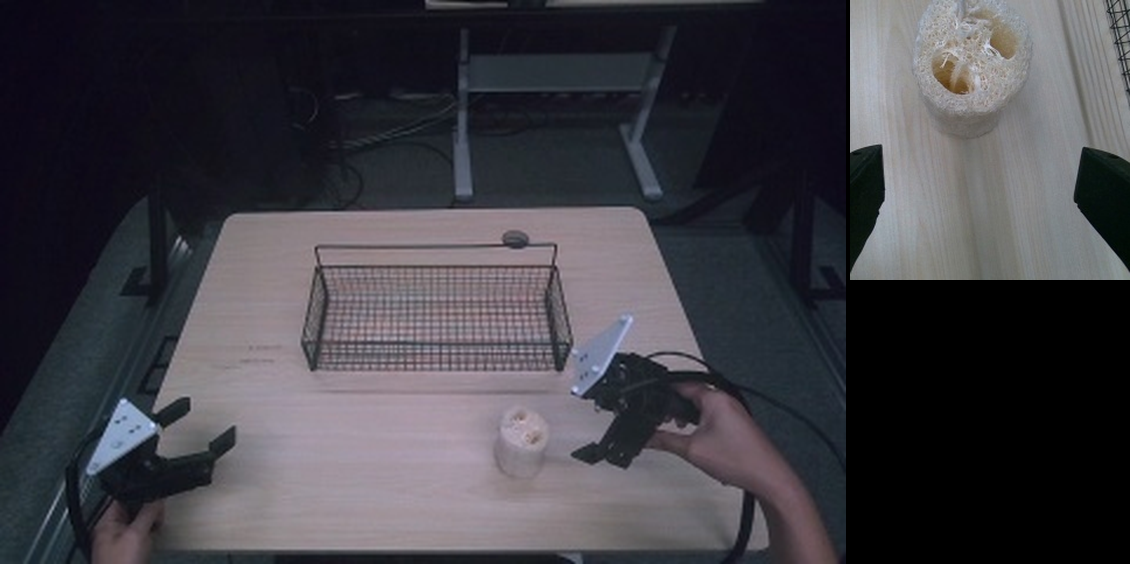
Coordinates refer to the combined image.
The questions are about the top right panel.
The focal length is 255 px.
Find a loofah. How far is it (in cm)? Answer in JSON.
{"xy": [973, 65], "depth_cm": 12.6}
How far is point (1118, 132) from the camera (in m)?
0.20
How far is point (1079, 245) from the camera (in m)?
0.19
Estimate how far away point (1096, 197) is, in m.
0.08
